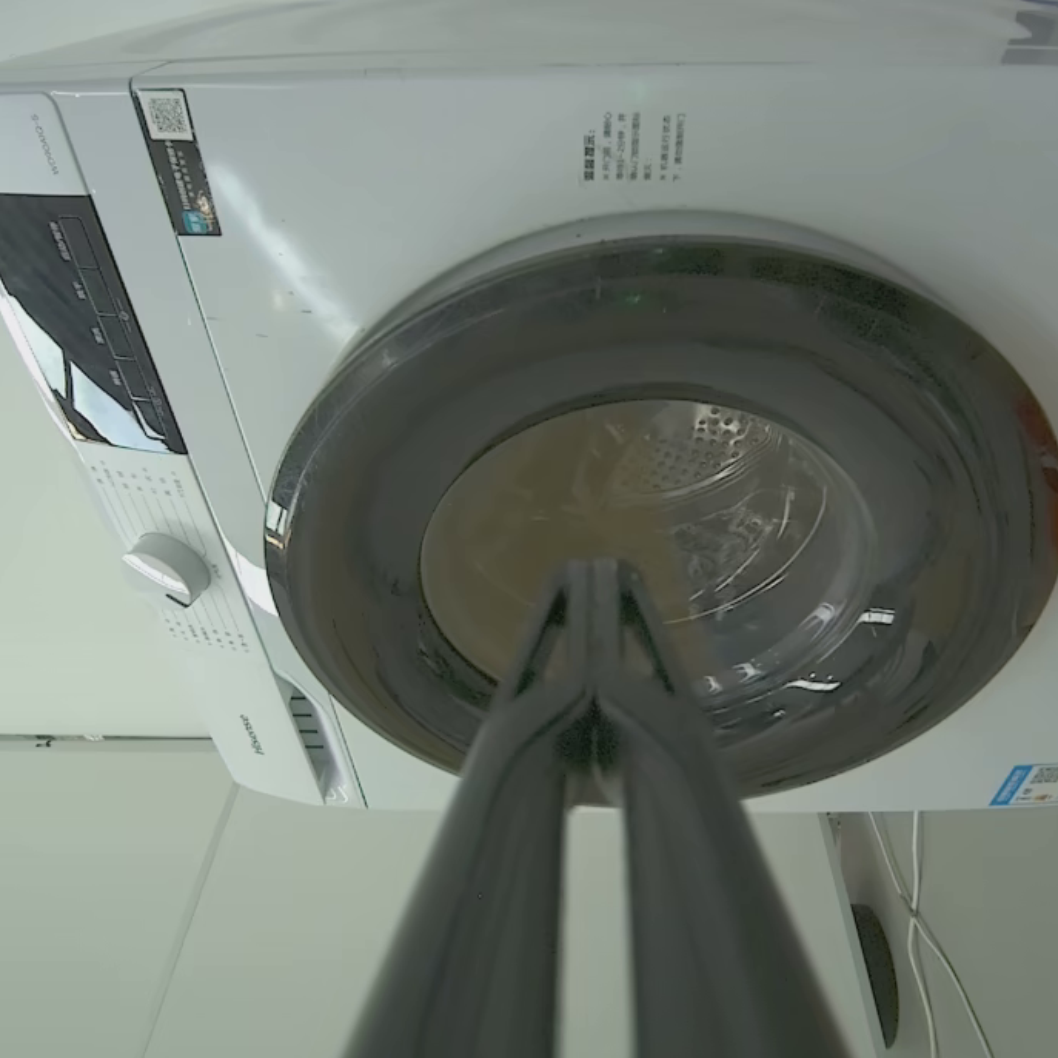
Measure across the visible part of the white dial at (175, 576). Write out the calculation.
Real size ≈ 5.4 cm
Opposite edges: (133, 548), (201, 593)
Size in pixels = √((201 − 133)² + (593 − 548)²) = 82 px
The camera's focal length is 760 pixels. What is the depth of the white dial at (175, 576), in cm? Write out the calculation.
Depth = focal length × real size ÷ size in pixels = 760 × 5.4 ÷ 82 = 50.0 cm
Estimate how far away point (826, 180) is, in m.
0.360
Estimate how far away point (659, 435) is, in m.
0.515
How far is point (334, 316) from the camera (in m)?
0.410
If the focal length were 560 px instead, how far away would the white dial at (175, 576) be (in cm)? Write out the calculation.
Depth = focal length × real size ÷ size in pixels = 560 × 5.4 ÷ 82 = 36.9 cm
